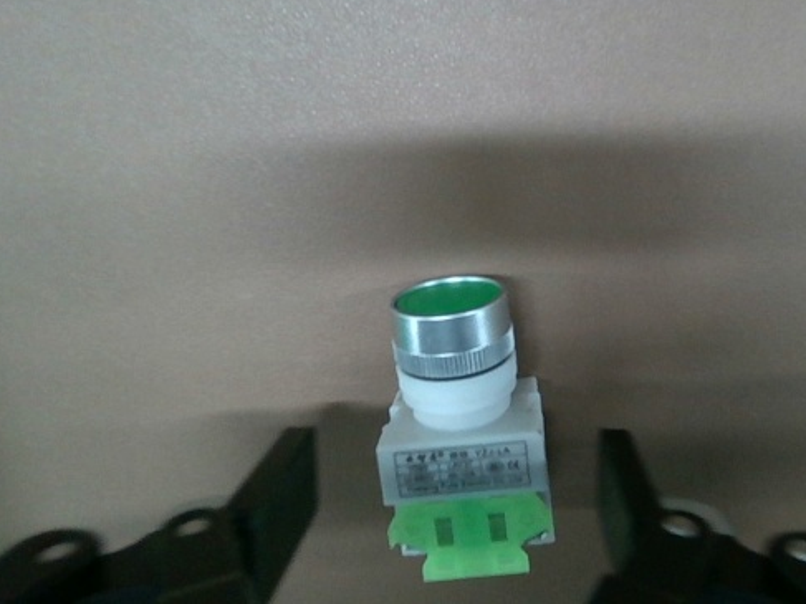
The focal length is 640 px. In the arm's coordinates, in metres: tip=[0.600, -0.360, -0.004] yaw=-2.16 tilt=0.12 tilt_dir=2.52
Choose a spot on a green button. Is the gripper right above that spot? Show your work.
Green button: pixel (455, 431)
Going straight down, the gripper lands at: (456, 456)
Gap right in the picture ≈ 0.002 m
Gap up in the picture ≈ 0.018 m
Picture right, in the arm's axes = (cos(yaw), sin(yaw)) = (cos(-2.16), sin(-2.16)) = (-0.556, -0.831)
Picture up, in the arm's axes = (-sin(yaw), cos(yaw)) = (0.831, -0.556)
Move = gap right × picture right + gap up × picture up = 0.002 × (-0.556, -0.831) + 0.018 × (0.831, -0.556) = (0.014, -0.012) m
New position = tip + move = (0.600, -0.360) + (0.014, -0.012) = (0.614, -0.372) m
Distance to move = √(0.014² + (-0.012)²) = 0.018 m
Lined up (within 0.02 m)? 0.018 < 0.02, so yes
